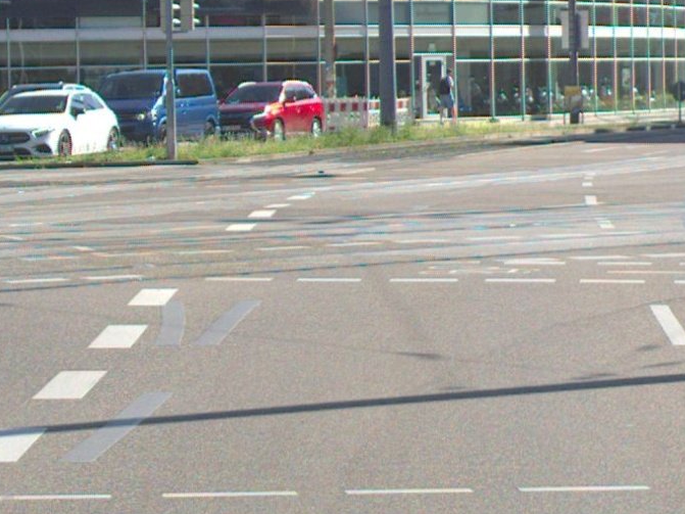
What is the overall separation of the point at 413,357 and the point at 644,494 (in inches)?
253

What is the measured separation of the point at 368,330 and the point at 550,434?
5872 millimetres

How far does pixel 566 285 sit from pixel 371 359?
5561mm

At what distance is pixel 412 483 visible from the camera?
13914 mm

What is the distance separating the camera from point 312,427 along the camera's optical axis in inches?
634

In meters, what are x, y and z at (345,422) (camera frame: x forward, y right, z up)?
(16.42, 0.02, -0.77)

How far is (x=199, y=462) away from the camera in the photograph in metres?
14.8

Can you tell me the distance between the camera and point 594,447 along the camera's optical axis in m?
15.2

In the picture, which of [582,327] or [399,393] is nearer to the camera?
[399,393]

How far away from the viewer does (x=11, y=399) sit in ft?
58.1

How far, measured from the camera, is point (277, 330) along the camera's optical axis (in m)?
21.6

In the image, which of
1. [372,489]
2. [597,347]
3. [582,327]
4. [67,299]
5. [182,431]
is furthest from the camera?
[67,299]

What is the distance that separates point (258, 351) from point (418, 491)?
6.62 meters

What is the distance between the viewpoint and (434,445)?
1553 cm

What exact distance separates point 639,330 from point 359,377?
3.37 meters

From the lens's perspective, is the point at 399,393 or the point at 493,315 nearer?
the point at 399,393

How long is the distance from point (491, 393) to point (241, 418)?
5.21 ft

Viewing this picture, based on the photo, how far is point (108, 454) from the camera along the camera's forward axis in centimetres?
1515

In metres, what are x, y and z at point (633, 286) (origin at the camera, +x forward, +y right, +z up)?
(24.97, 2.08, -0.21)

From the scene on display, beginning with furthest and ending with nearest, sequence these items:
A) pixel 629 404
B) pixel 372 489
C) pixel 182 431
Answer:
pixel 629 404, pixel 182 431, pixel 372 489

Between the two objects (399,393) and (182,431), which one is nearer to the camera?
(182,431)

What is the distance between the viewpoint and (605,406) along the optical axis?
56.3 ft

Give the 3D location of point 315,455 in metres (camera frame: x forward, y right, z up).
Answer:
(14.99, -0.11, -0.84)
